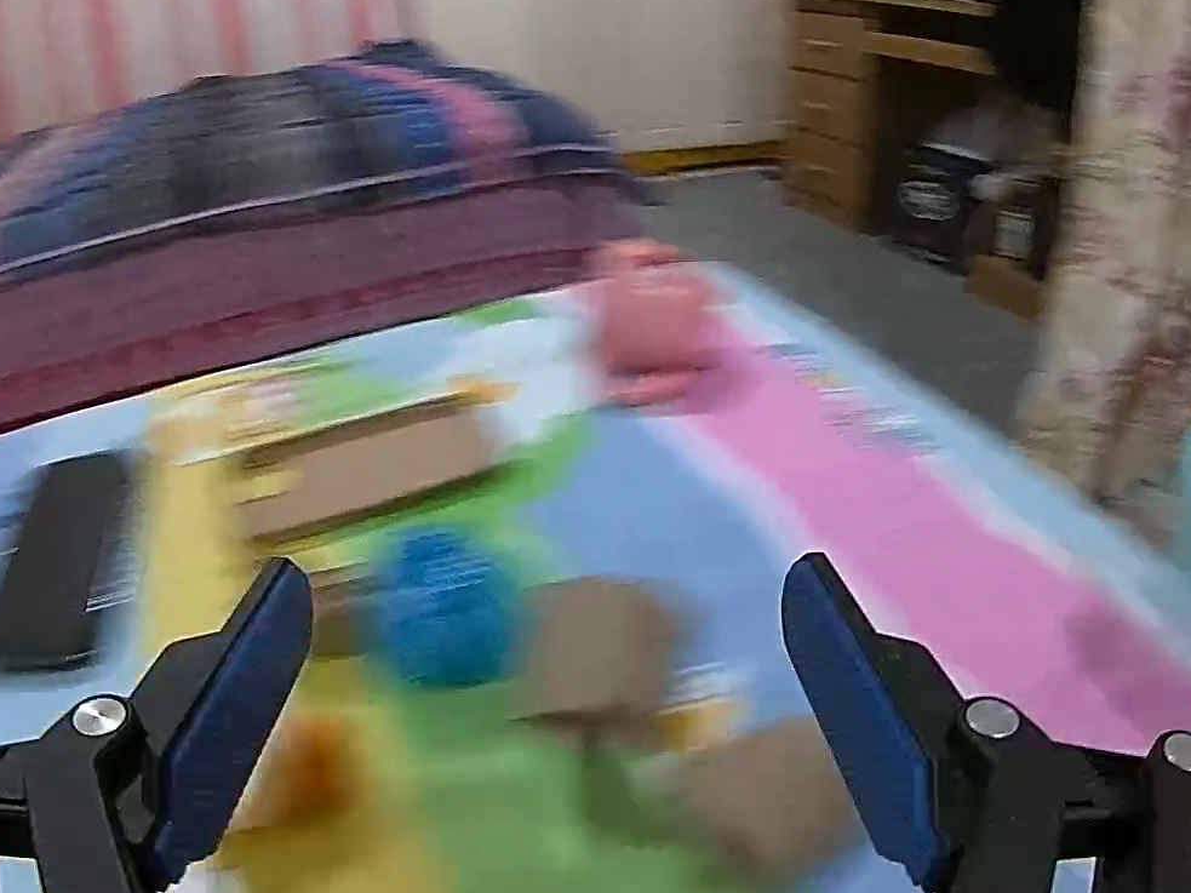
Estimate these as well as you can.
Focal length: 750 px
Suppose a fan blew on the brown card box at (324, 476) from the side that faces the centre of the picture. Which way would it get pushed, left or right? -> Left
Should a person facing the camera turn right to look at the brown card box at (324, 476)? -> Yes
